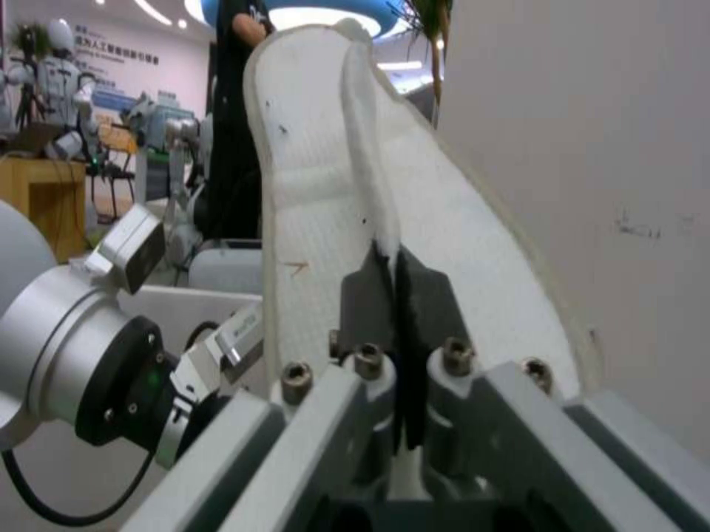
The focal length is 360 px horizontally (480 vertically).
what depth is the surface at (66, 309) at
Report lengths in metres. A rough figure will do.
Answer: 0.23
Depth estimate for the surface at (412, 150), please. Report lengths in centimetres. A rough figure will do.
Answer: 20
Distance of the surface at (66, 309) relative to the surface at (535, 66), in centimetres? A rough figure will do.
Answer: 170
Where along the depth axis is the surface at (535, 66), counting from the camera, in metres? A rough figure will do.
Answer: 1.49
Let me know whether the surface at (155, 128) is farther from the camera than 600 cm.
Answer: no
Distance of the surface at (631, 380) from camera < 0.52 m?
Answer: no
